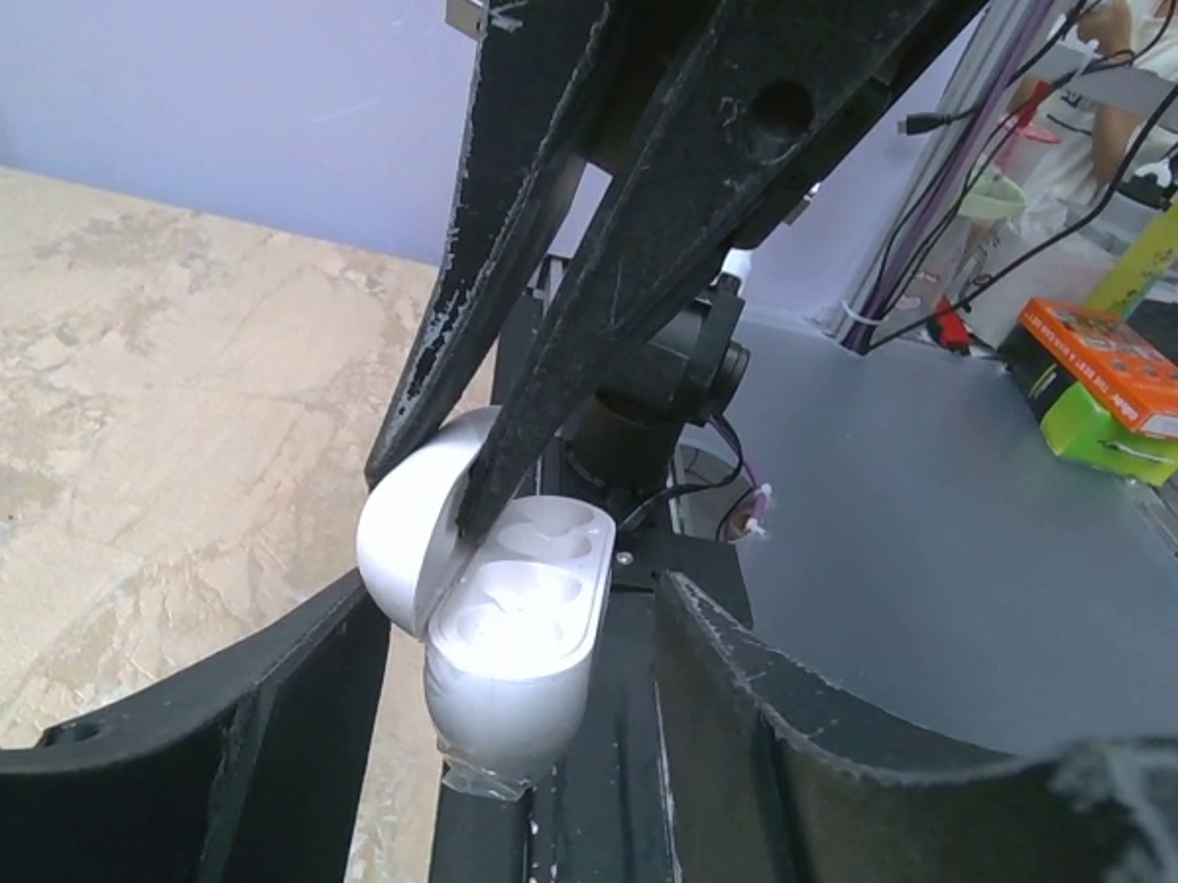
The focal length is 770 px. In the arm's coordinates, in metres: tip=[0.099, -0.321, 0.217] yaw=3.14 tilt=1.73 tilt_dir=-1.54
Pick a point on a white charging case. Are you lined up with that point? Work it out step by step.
White charging case: pixel (506, 610)
Where the gripper would land if lowered straight down: (518, 591)
Offset right in the picture ~ -0.005 m
Offset up in the picture ~ -0.024 m
Picture right, in the arm's axes = (cos(yaw), sin(yaw)) = (cos(3.14), sin(3.14)) = (-1.000, 0.002)
Picture up, in the arm's axes = (-sin(yaw), cos(yaw)) = (-0.002, -1.000)
Move = offset right * picture right + offset up * picture up = -0.005 * (-1.000, 0.002) + (-0.024) * (-0.002, -1.000) = (0.005, 0.024) m
New position = tip + move = (0.099, -0.321) + (0.005, 0.024) = (0.104, -0.297) m
Length of the move = sqrt(0.005**2 + 0.024**2) = 0.025 m
Lined up (within 0.02 m)? 0.025 >= 0.02, so no
